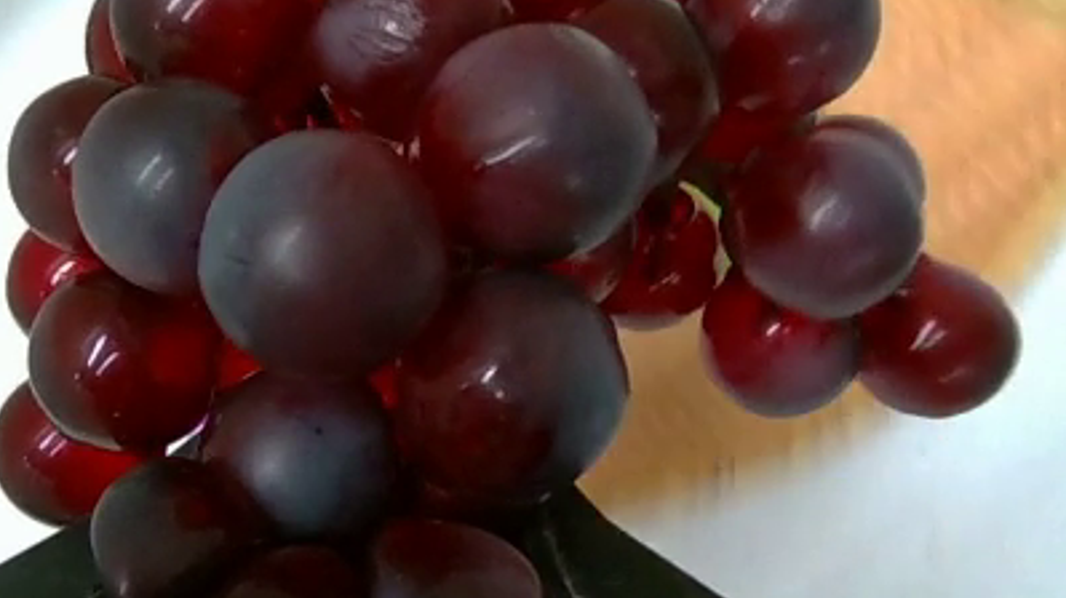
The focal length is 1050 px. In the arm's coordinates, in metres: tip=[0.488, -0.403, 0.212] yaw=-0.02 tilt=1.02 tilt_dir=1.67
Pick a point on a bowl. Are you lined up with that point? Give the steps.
Bowl: pixel (1027, 62)
Spot straight below the gripper: (366, 456)
Error right in the image ≈ 0.151 m
Error up in the image ≈ 0.111 m
Image right, in the arm's axes = (cos(yaw), sin(yaw)) = (cos(-0.02), sin(-0.02)) = (1.000, -0.020)
Image up, in the arm's axes = (-sin(yaw), cos(yaw)) = (0.020, 1.000)
Move = error right × image right + error up × image up = 0.151 × (1.000, -0.020) + 0.111 × (0.020, 1.000) = (0.153, 0.108) m
Target = tip + move = (0.488, -0.403) + (0.153, 0.108) = (0.641, -0.295) m
Length of the move = √(0.153² + 0.108²) = 0.187 m
Lined up (within 0.02 m)? 0.187 ≥ 0.02, so no
